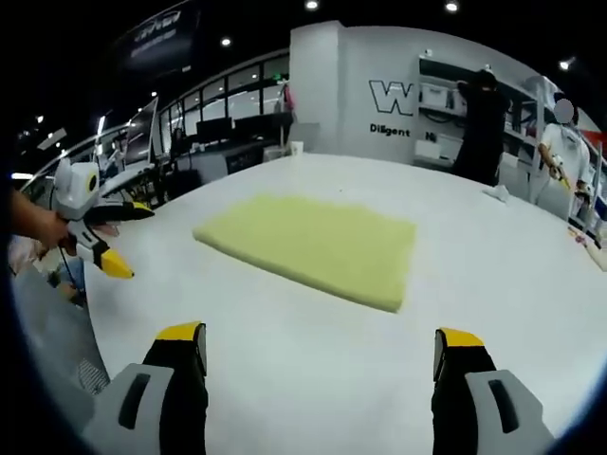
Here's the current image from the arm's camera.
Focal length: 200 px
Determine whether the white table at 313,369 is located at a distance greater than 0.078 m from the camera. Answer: Yes
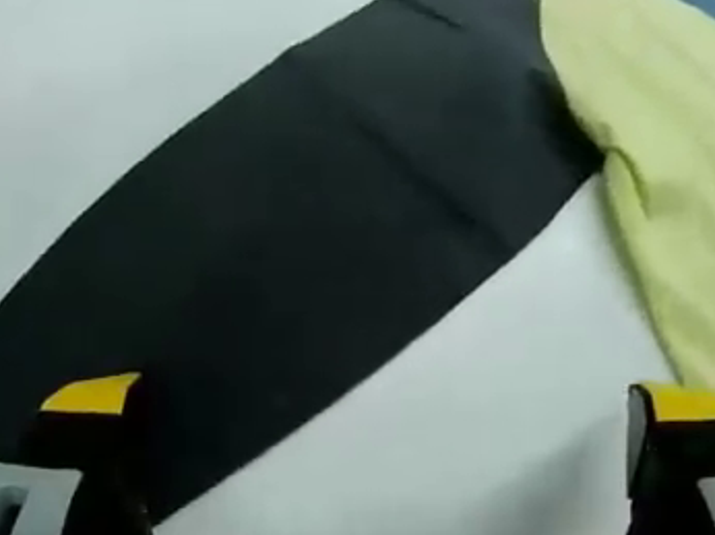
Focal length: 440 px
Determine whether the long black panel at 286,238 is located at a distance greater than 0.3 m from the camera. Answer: No
